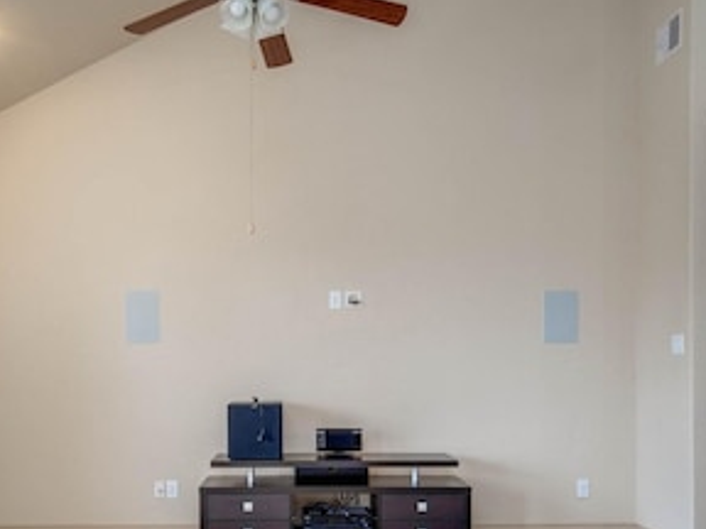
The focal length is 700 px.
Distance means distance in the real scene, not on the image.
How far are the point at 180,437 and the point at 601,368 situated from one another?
2.98m

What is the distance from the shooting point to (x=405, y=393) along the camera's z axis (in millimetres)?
4840

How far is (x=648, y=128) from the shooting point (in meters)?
5.03

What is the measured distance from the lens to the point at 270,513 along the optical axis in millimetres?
4235

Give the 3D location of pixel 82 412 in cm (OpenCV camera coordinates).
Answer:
(-191, 104, 463)

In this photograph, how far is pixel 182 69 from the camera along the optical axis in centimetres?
497

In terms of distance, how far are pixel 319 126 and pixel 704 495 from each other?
3400 millimetres

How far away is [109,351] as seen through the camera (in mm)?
4698

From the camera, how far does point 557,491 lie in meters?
4.85

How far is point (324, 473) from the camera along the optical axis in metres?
4.39

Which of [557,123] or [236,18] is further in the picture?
[557,123]

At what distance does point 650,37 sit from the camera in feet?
16.6

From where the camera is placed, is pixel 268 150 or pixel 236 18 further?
pixel 268 150

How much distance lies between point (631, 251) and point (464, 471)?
1.92 meters

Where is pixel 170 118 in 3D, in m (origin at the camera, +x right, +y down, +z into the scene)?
(-1.29, -1.00, 4.92)

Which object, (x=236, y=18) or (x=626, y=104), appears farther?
(x=626, y=104)

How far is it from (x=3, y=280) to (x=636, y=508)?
4.69 metres

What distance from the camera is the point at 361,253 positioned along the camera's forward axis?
195 inches

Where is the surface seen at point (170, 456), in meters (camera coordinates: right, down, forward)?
(-1.29, 1.35, 4.65)

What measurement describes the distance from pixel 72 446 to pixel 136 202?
1779 mm

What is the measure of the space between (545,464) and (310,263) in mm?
2163
